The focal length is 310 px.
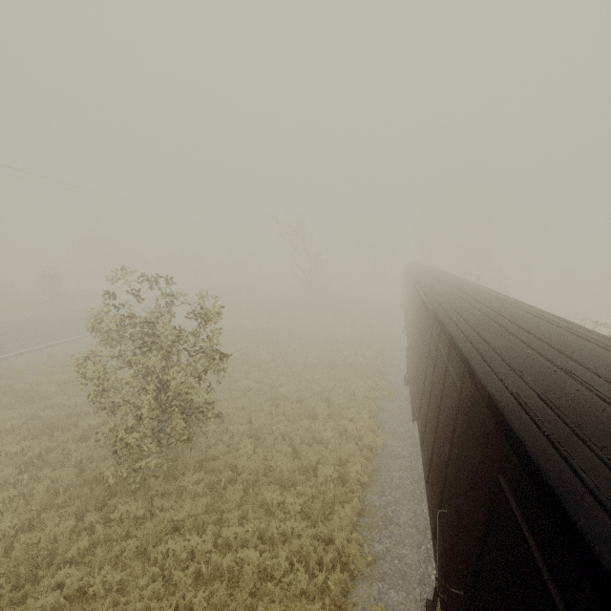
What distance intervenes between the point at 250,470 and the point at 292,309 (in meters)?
22.8

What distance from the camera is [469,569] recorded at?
3619 millimetres

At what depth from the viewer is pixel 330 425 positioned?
11.7 meters

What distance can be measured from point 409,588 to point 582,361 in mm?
5437

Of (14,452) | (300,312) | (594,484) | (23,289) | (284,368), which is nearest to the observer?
(594,484)

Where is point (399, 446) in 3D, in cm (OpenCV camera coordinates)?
(319, 478, 1036)

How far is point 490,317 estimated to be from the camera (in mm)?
6875

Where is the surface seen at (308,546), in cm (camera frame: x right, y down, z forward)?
(7, 525, 665)

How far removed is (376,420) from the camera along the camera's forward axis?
12180 millimetres

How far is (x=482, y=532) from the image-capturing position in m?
3.36

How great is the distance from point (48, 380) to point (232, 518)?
11.6 m

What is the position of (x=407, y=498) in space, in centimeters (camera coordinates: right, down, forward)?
(272, 518, 819)

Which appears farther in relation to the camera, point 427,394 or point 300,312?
point 300,312

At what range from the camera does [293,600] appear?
6168mm

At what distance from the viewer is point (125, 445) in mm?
7402

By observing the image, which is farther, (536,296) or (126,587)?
(536,296)

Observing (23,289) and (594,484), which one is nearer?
(594,484)

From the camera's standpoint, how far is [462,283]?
14.5 meters

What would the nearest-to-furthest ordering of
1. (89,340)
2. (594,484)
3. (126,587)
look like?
(594,484) → (126,587) → (89,340)
